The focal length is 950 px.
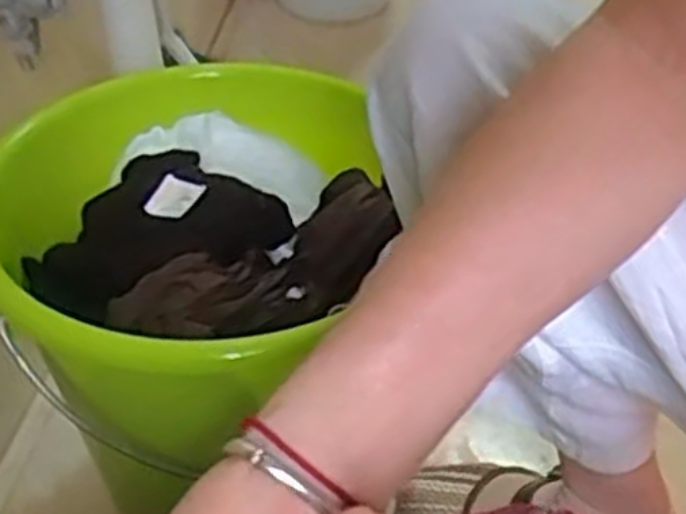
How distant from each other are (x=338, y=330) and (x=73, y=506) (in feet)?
1.828

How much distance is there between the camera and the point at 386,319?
33.6cm

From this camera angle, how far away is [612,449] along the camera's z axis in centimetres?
61.6

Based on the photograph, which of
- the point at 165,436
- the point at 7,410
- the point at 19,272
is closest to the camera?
the point at 165,436

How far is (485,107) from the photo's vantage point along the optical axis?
488mm

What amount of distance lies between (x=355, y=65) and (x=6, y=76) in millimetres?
688

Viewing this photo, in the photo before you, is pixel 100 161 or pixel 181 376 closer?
pixel 181 376

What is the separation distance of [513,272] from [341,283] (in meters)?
0.297

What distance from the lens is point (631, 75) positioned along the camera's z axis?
1.114ft

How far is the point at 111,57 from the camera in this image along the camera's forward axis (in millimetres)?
1085

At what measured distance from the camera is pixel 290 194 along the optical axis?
2.503 ft

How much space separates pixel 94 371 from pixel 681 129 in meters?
0.363

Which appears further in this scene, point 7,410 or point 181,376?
point 7,410

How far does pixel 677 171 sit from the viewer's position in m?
0.353

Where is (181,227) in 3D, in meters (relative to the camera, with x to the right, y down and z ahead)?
(-0.100, -0.018, 0.634)

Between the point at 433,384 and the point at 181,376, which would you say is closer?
the point at 433,384

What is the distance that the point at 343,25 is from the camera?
1.391 meters

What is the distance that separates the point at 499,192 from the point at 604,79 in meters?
0.058

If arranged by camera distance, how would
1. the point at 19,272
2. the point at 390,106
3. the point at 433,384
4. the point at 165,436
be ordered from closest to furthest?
the point at 433,384 → the point at 390,106 → the point at 165,436 → the point at 19,272

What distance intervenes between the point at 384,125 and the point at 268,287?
132 millimetres

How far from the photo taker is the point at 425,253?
1.126 feet

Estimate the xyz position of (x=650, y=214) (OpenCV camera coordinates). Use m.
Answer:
(0.119, -0.017, 0.356)

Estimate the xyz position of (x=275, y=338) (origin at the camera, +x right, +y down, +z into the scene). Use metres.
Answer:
(-0.037, 0.047, 0.554)
